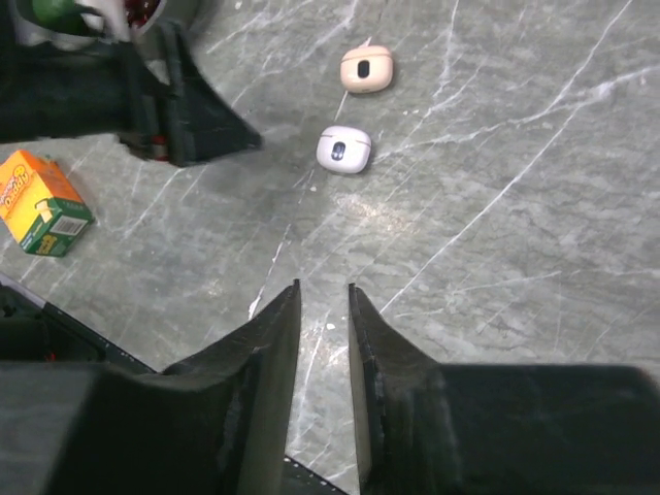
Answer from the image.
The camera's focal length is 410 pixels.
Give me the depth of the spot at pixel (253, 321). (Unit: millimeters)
106 millimeters.

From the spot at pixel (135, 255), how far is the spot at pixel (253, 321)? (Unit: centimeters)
43.6 centimeters.

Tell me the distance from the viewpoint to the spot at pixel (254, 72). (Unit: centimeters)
46.8 centimeters.

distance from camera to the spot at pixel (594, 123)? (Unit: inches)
14.1 inches.

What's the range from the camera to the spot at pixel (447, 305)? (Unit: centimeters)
37.4 centimeters.

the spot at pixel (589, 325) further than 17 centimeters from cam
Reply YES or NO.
YES.

